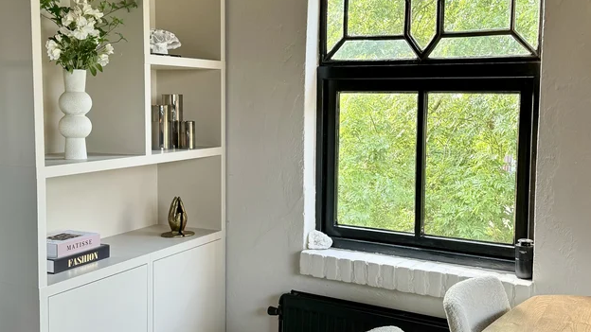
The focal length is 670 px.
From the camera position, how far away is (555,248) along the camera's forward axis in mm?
2556

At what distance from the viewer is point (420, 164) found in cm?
290

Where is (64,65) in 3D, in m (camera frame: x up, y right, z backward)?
(0.37, -0.85, -2.43)

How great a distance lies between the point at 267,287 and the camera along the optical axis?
320cm

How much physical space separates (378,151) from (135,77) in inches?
43.5

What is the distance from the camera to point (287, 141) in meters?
3.09

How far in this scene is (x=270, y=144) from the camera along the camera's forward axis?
3131 mm

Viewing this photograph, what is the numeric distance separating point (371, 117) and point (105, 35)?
1.20m

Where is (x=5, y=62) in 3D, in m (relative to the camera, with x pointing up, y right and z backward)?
(0.35, -0.99, -2.25)

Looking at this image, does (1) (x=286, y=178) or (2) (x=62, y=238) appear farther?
(1) (x=286, y=178)

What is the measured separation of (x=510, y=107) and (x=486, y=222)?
487 millimetres

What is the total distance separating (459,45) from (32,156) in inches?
68.1

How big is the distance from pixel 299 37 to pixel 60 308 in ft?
5.04

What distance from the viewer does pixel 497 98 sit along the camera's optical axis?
2.75 metres

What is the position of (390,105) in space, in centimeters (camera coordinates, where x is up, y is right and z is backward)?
(27, 42, -297)

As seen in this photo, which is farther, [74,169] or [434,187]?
[434,187]

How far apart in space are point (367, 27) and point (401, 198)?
0.77 metres

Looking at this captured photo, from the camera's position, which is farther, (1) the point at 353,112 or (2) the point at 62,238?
(1) the point at 353,112

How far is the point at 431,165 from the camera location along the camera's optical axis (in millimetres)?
2901

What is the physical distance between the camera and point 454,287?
2129 millimetres

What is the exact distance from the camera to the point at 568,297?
2296mm
